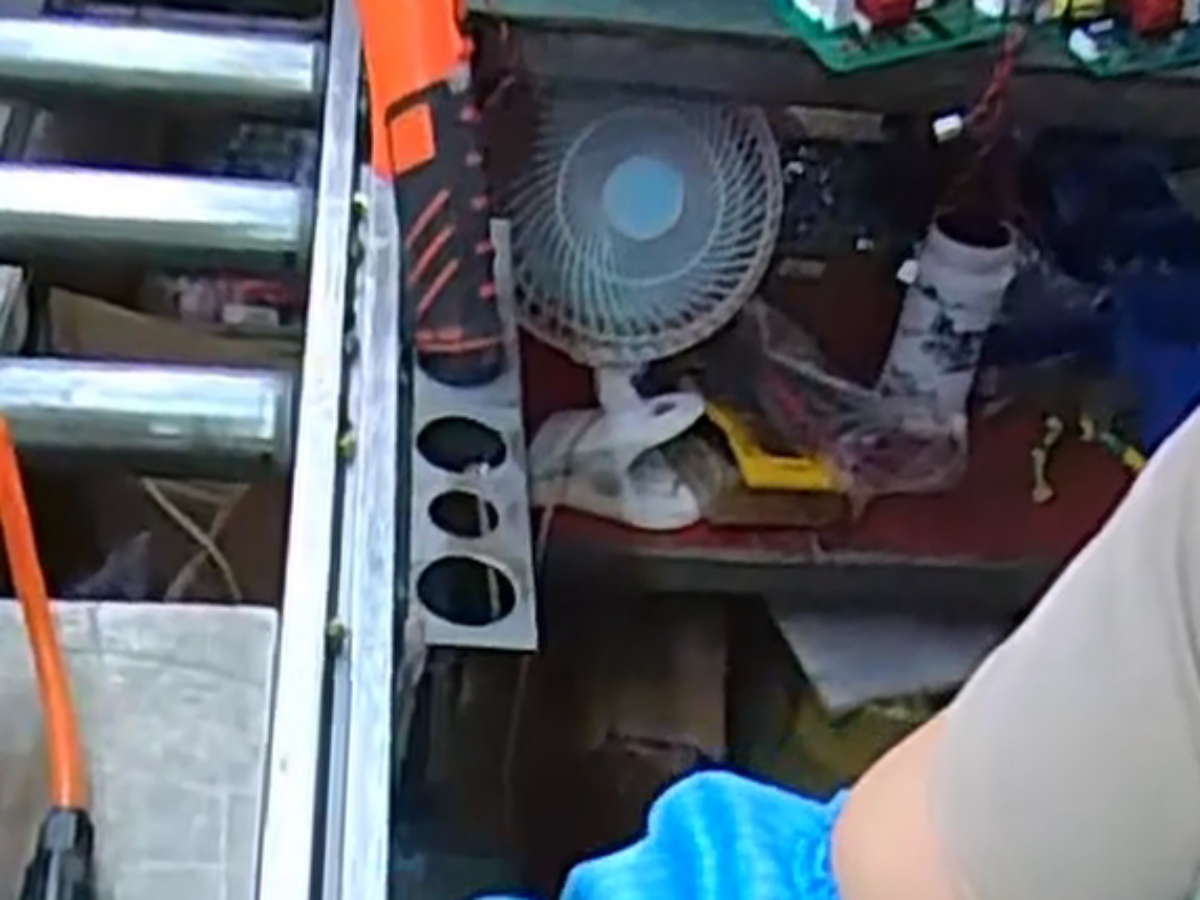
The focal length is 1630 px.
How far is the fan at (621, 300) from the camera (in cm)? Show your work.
Edge pixels: (668, 94), (583, 513)
Real size ≈ 30.0 cm
Size in pixels = sqrt((668 - 583)^2 + (513 - 94)^2) = 428 px
Depth = focal length * real size / size in pixels = 1630 * 30.0 / 428 = 114.3 cm
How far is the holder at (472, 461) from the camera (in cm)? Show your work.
Edge pixels: (494, 220), (515, 653)
Real size ≈ 19.3 cm
Size in pixels = sqrt((515 - 494)^2 + (653 - 220)^2) = 434 px
Depth = focal length * real size / size in pixels = 1630 * 19.3 / 434 = 72.5 cm
